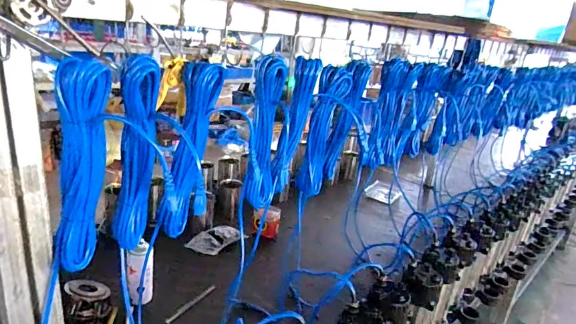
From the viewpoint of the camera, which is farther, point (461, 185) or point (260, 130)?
point (461, 185)

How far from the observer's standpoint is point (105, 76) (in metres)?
0.565

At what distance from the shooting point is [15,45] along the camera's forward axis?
0.537 meters

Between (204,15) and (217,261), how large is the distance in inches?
28.27

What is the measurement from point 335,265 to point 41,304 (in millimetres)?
869

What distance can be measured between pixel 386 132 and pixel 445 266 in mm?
458

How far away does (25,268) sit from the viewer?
0.642 meters

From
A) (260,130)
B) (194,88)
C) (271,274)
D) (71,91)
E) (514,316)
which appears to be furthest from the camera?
(514,316)

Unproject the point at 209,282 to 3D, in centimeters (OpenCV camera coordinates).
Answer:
(-22.4, 34.4, 112.9)

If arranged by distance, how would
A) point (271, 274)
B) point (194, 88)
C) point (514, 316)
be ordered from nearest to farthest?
1. point (194, 88)
2. point (271, 274)
3. point (514, 316)

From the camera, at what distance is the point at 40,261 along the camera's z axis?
2.159 feet

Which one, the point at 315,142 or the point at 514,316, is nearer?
the point at 315,142

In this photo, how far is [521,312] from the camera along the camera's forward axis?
7.367ft

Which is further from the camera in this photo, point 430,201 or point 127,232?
point 430,201

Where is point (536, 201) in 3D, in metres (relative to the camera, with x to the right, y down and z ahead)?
(0.867, 0.139, 1.379)

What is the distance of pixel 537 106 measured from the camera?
83.40 inches

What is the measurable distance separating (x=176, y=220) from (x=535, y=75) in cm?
196.3

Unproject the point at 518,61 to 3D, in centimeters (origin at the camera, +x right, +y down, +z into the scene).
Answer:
(114.9, -49.7, 197.0)

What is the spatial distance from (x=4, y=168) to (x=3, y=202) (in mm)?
53

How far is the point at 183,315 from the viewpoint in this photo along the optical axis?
1.049 m

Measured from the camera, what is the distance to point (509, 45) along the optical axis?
1.848 metres

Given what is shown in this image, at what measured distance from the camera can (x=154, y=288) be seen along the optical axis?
1.053 metres

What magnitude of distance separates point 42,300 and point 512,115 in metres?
2.152
